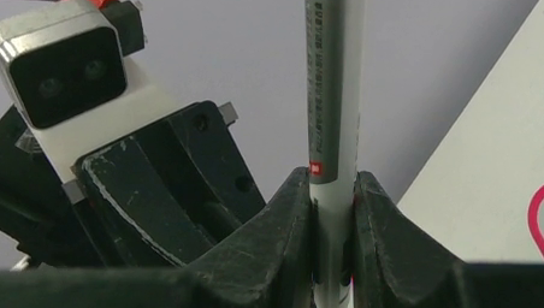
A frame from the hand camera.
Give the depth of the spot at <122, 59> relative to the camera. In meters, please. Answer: 0.224 meters
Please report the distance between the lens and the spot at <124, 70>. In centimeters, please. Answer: 23.0 centimeters
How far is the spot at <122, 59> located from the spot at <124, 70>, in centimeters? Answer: 0.7 centimeters
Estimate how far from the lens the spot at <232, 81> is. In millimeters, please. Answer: 708 millimeters
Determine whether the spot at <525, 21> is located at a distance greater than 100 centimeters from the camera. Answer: No
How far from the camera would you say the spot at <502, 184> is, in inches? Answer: 23.4 inches
